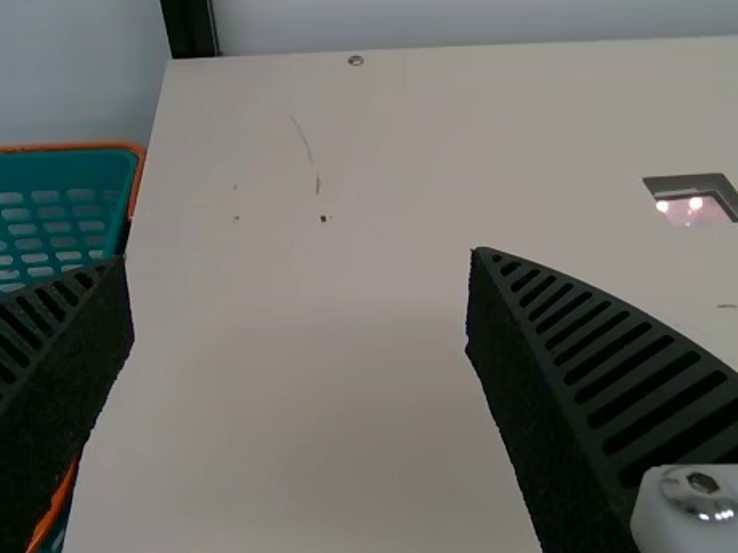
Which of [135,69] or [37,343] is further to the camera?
[135,69]

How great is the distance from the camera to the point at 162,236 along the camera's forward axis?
41.6 cm

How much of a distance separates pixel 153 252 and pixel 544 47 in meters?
0.40

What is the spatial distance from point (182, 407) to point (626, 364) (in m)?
0.28

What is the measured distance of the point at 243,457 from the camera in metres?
0.31

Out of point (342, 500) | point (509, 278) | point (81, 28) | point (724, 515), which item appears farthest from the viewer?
point (81, 28)

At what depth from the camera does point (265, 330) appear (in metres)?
0.37

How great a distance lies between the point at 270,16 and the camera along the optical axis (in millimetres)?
600

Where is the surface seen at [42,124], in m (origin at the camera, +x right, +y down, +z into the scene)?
(-0.356, -0.166, 0.659)

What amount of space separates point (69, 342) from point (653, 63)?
58.6cm

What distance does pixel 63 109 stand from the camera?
0.65 m

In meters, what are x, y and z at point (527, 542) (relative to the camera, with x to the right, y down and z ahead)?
(0.071, 0.120, 0.287)

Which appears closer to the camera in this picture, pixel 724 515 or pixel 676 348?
pixel 724 515

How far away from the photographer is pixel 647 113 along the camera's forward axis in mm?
512

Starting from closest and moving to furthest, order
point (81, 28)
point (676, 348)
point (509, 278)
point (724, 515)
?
point (724, 515)
point (676, 348)
point (509, 278)
point (81, 28)

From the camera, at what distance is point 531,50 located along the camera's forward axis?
0.58 metres

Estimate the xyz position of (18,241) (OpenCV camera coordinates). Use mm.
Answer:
(-358, -36, 619)

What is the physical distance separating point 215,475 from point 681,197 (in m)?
0.36

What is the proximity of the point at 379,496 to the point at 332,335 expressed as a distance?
0.326 feet

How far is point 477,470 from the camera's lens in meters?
0.31

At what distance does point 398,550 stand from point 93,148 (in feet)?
1.49

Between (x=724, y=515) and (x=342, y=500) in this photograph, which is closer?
(x=724, y=515)

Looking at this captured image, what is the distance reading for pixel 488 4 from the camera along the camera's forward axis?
61.0cm
